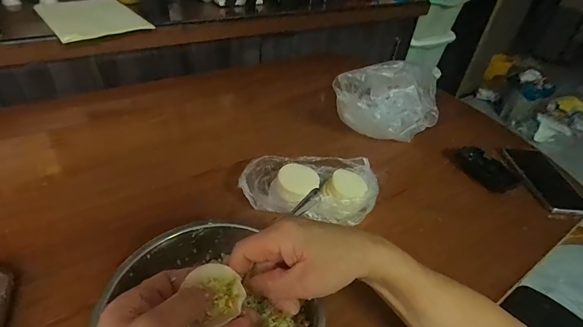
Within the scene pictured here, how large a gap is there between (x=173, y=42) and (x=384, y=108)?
0.566 m

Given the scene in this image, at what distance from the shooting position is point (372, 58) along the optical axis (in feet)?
5.062

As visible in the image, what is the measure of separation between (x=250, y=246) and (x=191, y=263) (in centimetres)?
13.1

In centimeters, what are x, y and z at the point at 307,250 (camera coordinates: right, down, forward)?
(1.3, 6.9, 26.4)

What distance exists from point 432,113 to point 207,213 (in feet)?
1.563

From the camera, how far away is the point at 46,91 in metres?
0.761

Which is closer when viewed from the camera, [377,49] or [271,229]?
[271,229]

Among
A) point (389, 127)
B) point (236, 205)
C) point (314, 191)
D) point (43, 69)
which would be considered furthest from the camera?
point (43, 69)

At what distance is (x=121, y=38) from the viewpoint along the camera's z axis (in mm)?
764

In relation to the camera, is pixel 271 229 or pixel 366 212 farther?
pixel 366 212

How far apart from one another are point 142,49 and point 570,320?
1.276 m

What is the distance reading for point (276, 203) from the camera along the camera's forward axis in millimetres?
462

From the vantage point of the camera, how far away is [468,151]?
2.097 ft

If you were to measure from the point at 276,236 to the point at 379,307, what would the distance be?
0.188 m

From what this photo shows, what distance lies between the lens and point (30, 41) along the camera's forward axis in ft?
2.263

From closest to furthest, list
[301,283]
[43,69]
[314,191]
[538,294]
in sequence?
[301,283], [314,191], [43,69], [538,294]

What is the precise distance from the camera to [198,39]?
35.45 inches

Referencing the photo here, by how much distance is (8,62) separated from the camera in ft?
2.273

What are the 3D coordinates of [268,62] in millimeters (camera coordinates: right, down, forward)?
(-74, -328, 1076)

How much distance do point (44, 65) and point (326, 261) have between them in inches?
31.09

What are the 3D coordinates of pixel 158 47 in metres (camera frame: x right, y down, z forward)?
(-0.340, -0.297, 0.844)

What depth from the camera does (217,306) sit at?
0.257 meters
